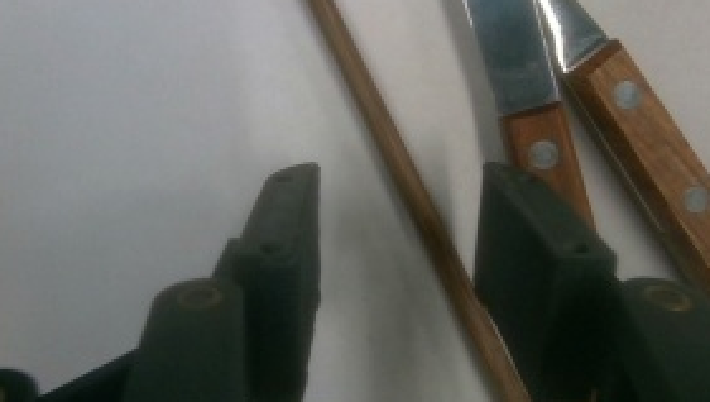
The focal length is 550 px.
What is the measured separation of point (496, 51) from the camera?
11.3cm

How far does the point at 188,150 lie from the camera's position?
11.8cm

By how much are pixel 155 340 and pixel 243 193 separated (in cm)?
6.0

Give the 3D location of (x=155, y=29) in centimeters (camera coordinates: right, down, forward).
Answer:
(-4.3, -3.7, 11.6)

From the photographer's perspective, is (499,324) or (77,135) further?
(77,135)

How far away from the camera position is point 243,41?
118 mm

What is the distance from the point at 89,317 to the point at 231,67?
0.06m

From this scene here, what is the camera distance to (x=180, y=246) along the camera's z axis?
0.391 feet

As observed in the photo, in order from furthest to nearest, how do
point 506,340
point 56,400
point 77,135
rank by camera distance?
1. point 77,135
2. point 506,340
3. point 56,400

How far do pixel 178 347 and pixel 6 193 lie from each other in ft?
0.26

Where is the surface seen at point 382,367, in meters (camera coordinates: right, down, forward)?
(0.006, 0.037, 0.124)

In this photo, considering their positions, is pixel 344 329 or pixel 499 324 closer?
pixel 499 324

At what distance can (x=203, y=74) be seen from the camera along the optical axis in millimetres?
117

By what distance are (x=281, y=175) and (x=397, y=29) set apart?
4.9 cm

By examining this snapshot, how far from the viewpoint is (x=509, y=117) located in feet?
0.37

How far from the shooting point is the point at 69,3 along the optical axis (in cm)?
11.4

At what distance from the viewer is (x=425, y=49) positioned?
122 mm

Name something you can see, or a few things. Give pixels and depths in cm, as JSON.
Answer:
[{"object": "wooden chopstick", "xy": [360, 82], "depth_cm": 12.0}]
